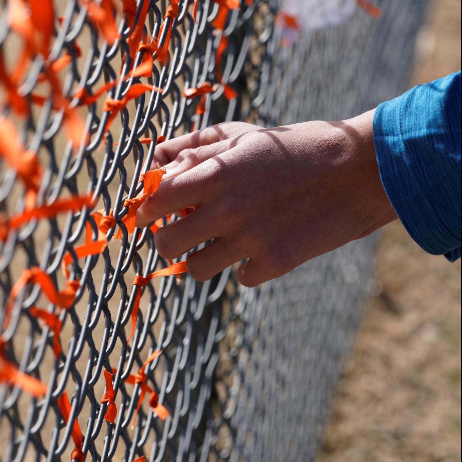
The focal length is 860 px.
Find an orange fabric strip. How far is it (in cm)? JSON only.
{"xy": [145, 281], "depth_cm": 53.8}
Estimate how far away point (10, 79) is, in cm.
37.7
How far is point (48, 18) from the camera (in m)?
0.387
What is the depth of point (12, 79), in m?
0.377
